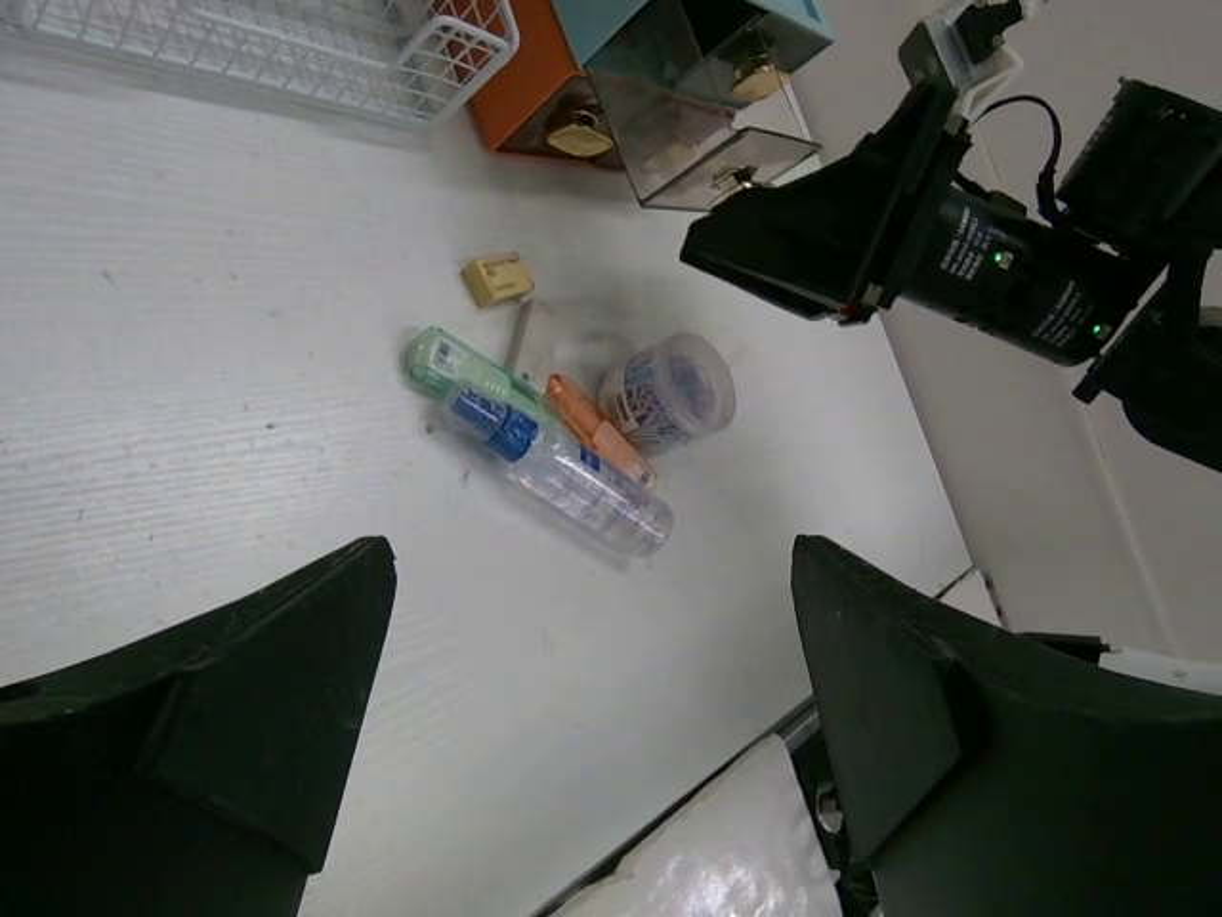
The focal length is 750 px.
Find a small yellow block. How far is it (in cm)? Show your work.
Pixel: (499, 277)
Edge pixels: (493, 256), (503, 303)
Span in the image = sqrt((503 - 493)**2 + (303 - 256)**2) = 48 px
Real span ~ 2.6 cm
Distance from the camera = focal length * real span / span in the image = 750 * 2.6 / 48 = 40.6 cm
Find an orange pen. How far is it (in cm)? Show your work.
Pixel: (579, 411)
Edge pixels: (549, 380), (647, 488)
Span in the image = sqrt((647 - 549)**2 + (488 - 380)**2) = 146 px
Real span ~ 7.8 cm
Distance from the camera = focal length * real span / span in the image = 750 * 7.8 / 146 = 40.1 cm
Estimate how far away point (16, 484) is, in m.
0.23
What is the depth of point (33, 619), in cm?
21.8
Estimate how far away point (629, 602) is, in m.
0.39
